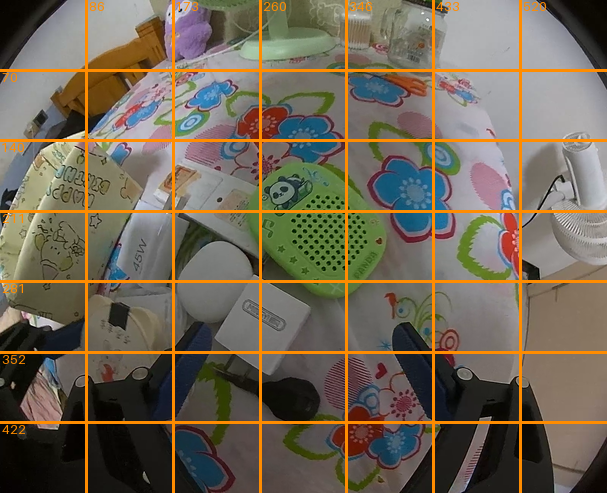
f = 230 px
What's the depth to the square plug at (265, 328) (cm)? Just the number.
12.4

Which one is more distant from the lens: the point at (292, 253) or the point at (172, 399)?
point at (292, 253)

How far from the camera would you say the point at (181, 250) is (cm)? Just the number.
17.0

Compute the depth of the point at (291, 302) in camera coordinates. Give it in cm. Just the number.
12.8

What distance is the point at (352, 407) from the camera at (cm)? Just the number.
12.6

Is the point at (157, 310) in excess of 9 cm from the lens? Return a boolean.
true

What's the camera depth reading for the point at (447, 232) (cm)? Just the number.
16.0

